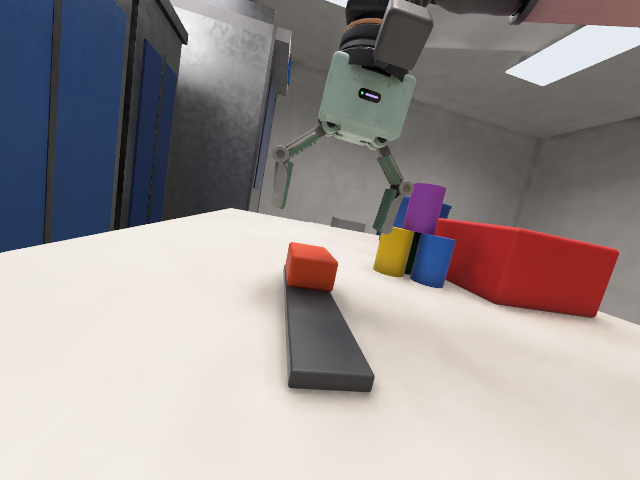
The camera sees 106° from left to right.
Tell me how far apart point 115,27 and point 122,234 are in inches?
49.50

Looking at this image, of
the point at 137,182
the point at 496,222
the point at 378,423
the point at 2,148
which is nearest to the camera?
the point at 378,423

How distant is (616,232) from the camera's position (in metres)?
3.816

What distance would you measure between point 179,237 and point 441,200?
47.8cm

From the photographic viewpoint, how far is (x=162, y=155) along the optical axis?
63.38 inches

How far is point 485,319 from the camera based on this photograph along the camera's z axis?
0.315 m

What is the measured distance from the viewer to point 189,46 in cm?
195.2

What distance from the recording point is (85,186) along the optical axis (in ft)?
3.358

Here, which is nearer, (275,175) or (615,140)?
(275,175)

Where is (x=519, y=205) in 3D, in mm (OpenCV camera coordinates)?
(4465, -772, 5413)

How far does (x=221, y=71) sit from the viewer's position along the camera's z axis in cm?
201.7

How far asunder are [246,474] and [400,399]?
9.2 centimetres

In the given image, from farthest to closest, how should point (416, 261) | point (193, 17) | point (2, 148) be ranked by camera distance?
point (193, 17), point (2, 148), point (416, 261)

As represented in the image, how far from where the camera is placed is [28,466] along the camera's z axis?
0.079 meters

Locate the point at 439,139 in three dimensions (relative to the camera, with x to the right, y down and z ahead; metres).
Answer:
(2.401, -2.019, 4.859)

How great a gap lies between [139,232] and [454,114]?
5884mm

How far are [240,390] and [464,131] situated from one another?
6085 mm

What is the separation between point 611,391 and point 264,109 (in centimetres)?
241.6

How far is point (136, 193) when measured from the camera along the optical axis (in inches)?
54.87

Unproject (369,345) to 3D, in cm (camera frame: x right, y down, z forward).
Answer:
(4.0, 8.5, 19.5)

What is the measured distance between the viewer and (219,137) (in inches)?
82.56

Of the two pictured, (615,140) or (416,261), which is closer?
(416,261)

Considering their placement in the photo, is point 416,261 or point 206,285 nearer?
point 206,285
